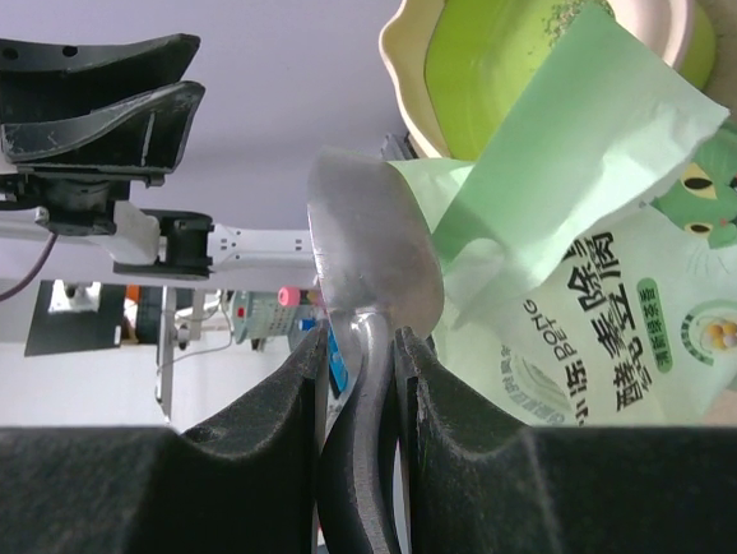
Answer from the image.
Input: What's the range from the camera to pixel (92, 412) (cm)?
Output: 271.3 centimetres
Input: What's the range from the camera to pixel (174, 402) (cm)?
Output: 285.6 centimetres
Input: What's the range from the camera to pixel (431, 289) (cm)?
Output: 17.3 centimetres
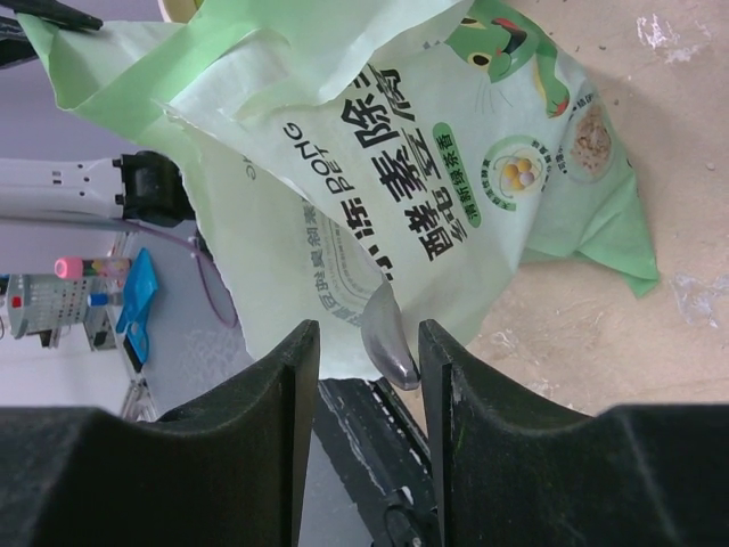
Input: What's the range from the camera to pixel (5, 294) (cm)?
Output: 136.6 centimetres
Input: What's the range from the camera to pixel (7, 279) (cm)?
Output: 136.6 centimetres
Input: What's the range from the camera to pixel (182, 248) (cm)?
Output: 77.8 centimetres
